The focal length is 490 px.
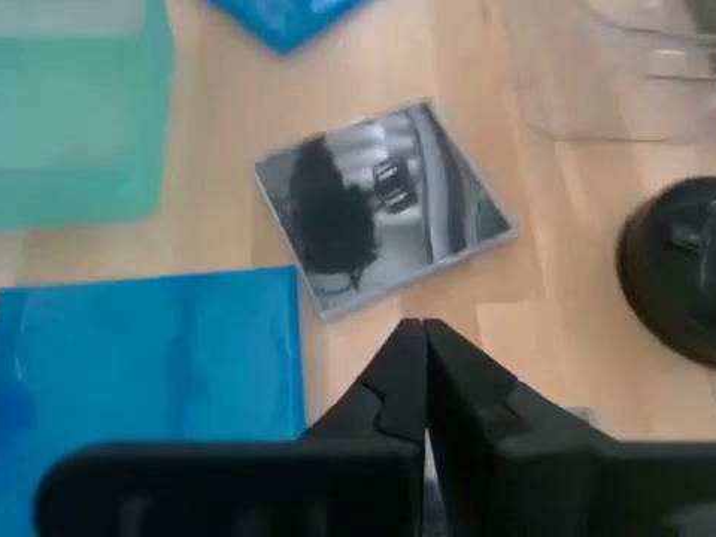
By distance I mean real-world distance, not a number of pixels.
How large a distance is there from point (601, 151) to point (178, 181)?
305 mm

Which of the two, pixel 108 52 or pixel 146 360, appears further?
pixel 108 52

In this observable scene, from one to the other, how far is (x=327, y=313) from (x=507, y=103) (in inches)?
8.56

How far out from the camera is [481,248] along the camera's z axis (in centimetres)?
31.6

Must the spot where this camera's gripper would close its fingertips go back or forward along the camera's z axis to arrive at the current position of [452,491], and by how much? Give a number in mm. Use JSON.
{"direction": "back", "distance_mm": 33}

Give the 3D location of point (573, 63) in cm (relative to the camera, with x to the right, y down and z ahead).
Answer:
(17.6, -16.8, 38.8)

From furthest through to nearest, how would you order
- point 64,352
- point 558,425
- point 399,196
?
point 399,196
point 64,352
point 558,425

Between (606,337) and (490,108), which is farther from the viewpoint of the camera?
(490,108)

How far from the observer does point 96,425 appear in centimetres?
25.2

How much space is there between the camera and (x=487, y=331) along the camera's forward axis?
29.4 centimetres

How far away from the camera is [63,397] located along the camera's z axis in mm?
257

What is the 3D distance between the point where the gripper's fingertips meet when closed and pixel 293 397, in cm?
17.0

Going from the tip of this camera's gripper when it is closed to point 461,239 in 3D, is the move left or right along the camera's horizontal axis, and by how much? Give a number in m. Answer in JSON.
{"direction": "right", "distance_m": 0.054}

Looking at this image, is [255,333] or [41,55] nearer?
[255,333]

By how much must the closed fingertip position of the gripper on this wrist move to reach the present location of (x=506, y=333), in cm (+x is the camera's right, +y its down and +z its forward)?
(7.7, 2.2, 18.5)

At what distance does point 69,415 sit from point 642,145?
16.38 inches

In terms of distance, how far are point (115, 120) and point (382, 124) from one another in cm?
18.8

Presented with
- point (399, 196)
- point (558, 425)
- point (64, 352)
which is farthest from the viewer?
point (399, 196)

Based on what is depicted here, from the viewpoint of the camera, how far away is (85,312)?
277 mm

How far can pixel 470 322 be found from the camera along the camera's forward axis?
29.6 centimetres

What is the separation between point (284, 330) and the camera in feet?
0.91

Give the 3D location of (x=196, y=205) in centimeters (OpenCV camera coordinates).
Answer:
(-10.5, -4.1, 31.9)

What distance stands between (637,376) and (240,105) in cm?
32.1

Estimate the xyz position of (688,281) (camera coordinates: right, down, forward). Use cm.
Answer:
(19.7, 0.8, 28.0)

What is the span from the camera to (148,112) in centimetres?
32.8

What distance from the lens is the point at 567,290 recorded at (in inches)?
12.13

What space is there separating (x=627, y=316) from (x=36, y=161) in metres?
0.40
